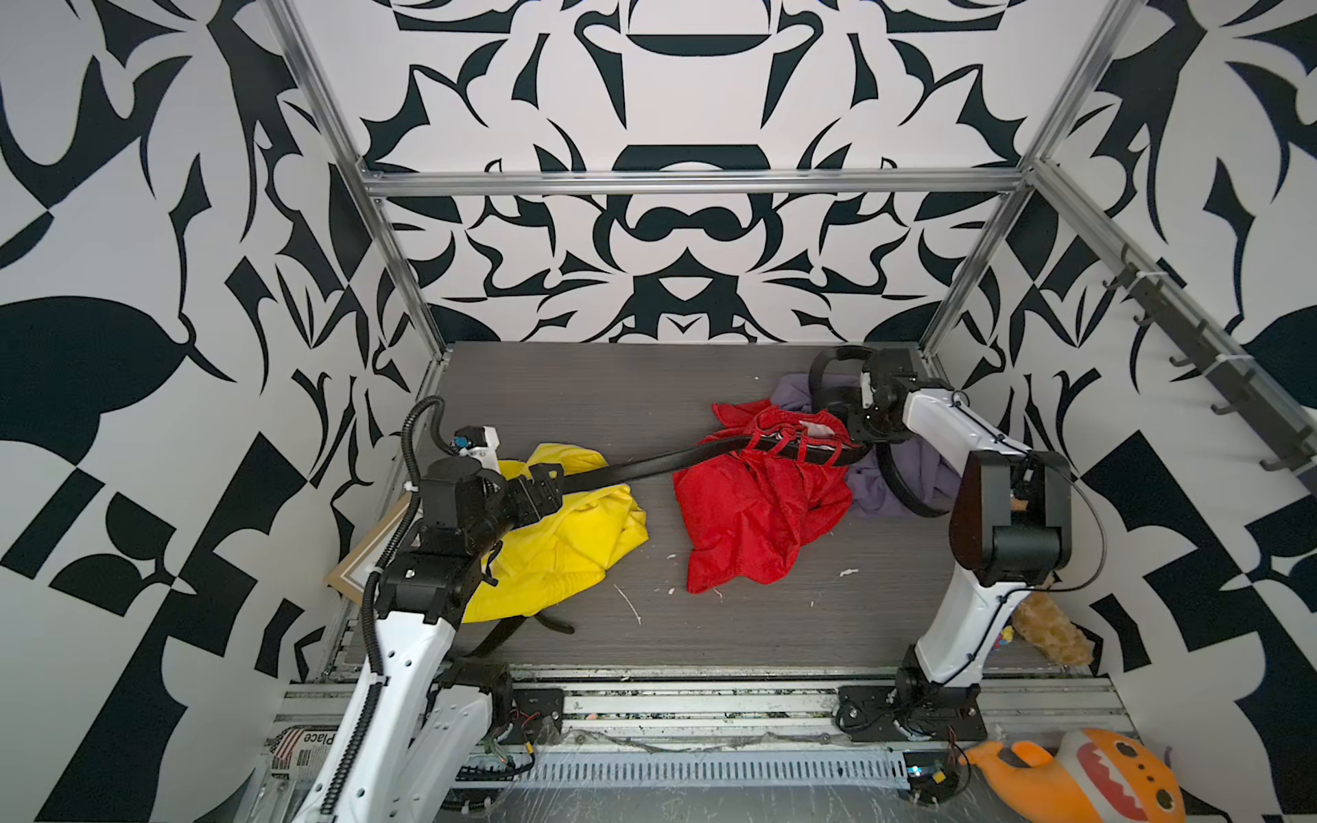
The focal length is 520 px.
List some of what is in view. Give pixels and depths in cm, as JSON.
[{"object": "orange monster plush toy", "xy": [1094, 774], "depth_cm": 64.8}]
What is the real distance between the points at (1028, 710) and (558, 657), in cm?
70.9
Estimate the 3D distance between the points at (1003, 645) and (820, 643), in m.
0.276
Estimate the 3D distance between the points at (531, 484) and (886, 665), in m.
0.610
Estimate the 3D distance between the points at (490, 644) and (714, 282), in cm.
81.8
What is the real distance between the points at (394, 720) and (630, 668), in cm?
44.2
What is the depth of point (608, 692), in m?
0.784
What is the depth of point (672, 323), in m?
1.228
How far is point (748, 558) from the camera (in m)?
0.799
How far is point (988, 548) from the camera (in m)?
0.521
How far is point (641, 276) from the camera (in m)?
1.118
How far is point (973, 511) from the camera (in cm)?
52.1
